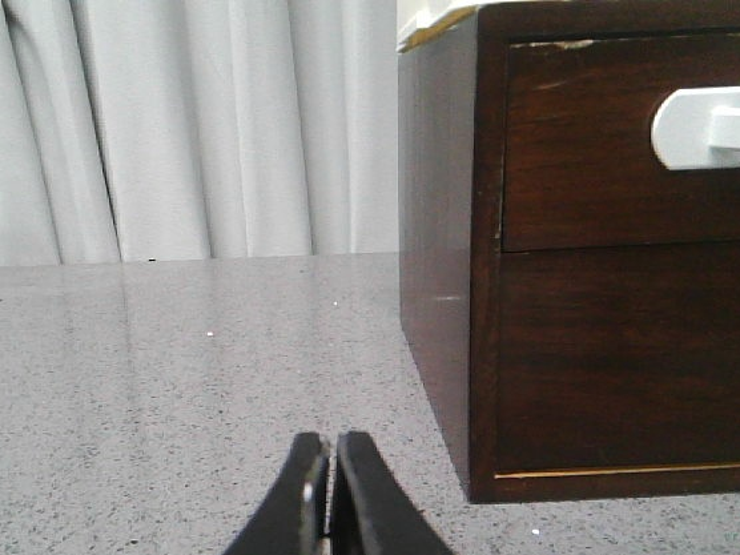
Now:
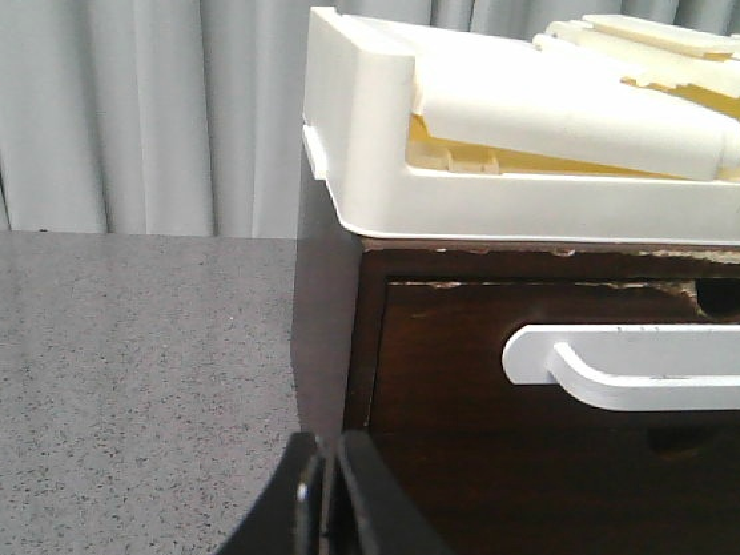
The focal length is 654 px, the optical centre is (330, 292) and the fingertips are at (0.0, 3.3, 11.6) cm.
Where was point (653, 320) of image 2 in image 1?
out of view
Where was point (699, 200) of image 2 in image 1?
out of view
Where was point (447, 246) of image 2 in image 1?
out of view
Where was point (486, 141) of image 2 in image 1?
out of view
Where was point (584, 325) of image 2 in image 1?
out of view
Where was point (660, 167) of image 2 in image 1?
out of view
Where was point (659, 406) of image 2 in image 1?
out of view
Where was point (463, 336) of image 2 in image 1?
[603, 110]
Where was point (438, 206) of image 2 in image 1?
out of view
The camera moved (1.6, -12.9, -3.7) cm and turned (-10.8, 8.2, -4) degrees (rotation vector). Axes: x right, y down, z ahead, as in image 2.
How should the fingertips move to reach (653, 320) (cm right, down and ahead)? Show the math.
Match in image 1: out of view, so can't triangulate
Depth by eye ≈ 29.3 cm
Right of the camera ≈ 14.3 cm
Down from the camera ≈ 1.2 cm
Offset = (right, down, depth) − fingertips = (14.3, 1.2, 29.3) − (0.0, 3.3, 11.6) = (14.3, -2.1, 17.7) cm
Is that point where the fingertips would close? no
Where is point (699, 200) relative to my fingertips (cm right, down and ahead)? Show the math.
Match in image 1: out of view, so can't triangulate
Depth by eye ≈ 27.7 cm
Right of the camera ≈ 15.4 cm
Down from the camera ≈ -3.9 cm
Offset = (right, down, depth) − fingertips = (15.4, -3.9, 27.7) − (0.0, 3.3, 11.6) = (15.4, -7.2, 16.1) cm
Is that point where the fingertips would close? no
